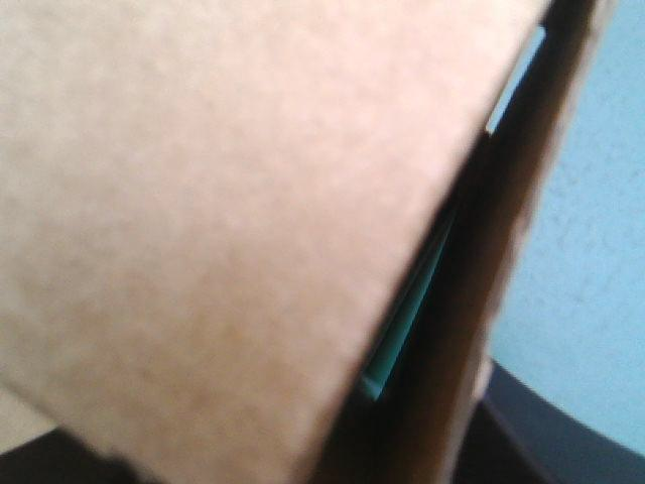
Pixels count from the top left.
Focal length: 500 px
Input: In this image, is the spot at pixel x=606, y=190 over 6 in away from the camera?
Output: Yes.
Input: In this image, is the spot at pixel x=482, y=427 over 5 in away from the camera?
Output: No.
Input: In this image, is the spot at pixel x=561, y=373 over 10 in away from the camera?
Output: No.
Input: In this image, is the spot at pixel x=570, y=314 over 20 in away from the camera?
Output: No.
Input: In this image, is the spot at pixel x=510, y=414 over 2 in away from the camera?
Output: Yes.
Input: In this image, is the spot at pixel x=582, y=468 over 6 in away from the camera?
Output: No.
